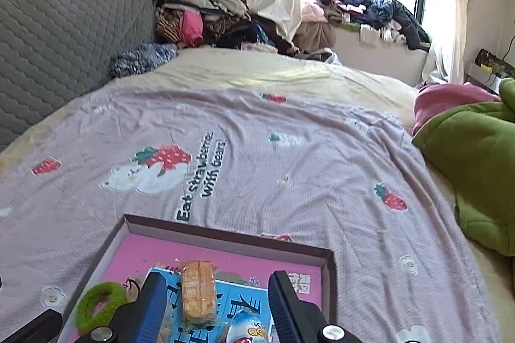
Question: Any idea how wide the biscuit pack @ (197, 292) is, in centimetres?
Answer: about 3.8 cm

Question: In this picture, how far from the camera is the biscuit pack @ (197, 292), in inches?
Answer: about 12.1 in

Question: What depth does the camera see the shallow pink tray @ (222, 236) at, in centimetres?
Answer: about 38.0 cm

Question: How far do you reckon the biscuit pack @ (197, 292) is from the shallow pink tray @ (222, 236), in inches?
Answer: about 3.8 in

